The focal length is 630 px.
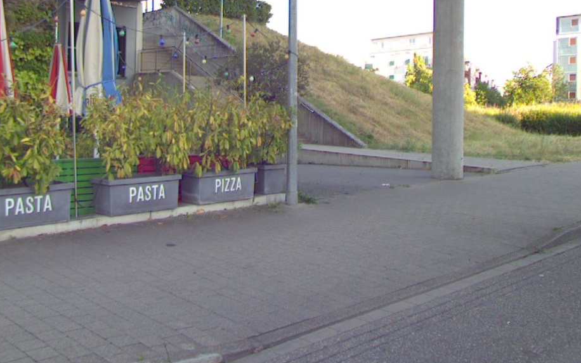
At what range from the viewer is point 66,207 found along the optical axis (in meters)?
6.75

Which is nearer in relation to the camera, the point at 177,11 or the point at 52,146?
the point at 52,146

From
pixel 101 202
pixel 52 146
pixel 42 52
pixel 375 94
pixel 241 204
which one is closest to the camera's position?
pixel 52 146

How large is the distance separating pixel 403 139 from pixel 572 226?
48.1 ft

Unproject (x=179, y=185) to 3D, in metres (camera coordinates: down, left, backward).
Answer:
(0.05, 1.39, -7.82)

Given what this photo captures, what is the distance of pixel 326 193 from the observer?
32.7 ft

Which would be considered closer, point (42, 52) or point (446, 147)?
point (446, 147)

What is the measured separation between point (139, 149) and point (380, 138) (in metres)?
15.1

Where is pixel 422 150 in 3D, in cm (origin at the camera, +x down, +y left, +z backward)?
(-89, -380, -1874)

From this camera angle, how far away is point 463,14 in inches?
492

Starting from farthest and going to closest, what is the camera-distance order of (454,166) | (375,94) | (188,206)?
(375,94), (454,166), (188,206)

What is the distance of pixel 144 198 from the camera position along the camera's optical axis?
7466 millimetres

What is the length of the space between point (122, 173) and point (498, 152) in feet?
44.9

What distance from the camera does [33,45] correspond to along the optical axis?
65.2 feet

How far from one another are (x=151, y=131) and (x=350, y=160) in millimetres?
9638

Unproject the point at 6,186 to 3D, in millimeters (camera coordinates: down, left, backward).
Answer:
(64, 3109, -6661)

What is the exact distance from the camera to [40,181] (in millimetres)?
6438

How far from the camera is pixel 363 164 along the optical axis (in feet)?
52.2

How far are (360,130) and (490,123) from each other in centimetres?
1339

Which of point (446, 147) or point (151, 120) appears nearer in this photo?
point (151, 120)

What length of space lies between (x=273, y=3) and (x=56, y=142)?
26.4 meters

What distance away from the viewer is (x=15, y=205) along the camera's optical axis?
632 centimetres

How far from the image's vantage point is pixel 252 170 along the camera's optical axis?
8.70 metres
